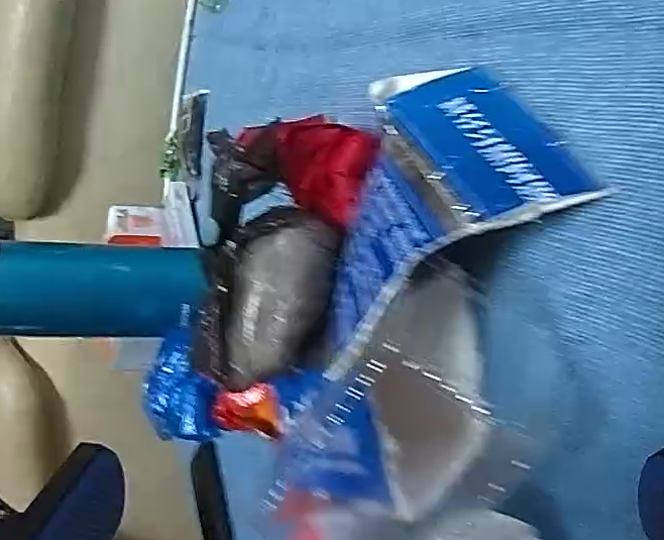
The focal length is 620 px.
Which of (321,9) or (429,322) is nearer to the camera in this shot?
(429,322)

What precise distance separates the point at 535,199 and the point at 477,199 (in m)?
0.014

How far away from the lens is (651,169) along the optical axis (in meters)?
0.135

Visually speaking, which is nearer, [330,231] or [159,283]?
[330,231]

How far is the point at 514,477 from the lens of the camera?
0.174 meters

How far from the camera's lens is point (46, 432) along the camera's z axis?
0.792 m

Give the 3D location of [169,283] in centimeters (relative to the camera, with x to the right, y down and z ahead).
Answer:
(-10.8, 0.9, 40.2)

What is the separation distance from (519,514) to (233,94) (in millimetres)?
368

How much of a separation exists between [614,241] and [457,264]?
0.210 feet

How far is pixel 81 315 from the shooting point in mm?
385

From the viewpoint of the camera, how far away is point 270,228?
201mm

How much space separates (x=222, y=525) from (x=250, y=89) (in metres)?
0.319

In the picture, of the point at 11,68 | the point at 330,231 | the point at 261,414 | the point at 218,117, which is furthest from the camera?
the point at 11,68

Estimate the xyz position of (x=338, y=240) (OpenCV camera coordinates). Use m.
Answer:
(0.002, -0.009, 0.195)

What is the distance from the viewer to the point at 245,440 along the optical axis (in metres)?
0.404

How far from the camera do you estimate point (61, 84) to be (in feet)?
2.126

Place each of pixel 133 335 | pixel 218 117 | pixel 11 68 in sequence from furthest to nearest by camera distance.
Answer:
pixel 11 68 → pixel 218 117 → pixel 133 335

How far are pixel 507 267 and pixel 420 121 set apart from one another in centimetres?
5.1

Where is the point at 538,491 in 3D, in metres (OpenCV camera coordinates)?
(0.059, 0.064, 0.164)

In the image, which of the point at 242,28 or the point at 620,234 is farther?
the point at 242,28

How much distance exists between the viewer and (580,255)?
0.155 m

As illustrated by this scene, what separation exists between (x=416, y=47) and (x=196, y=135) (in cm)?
33.7

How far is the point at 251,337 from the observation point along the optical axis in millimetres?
197
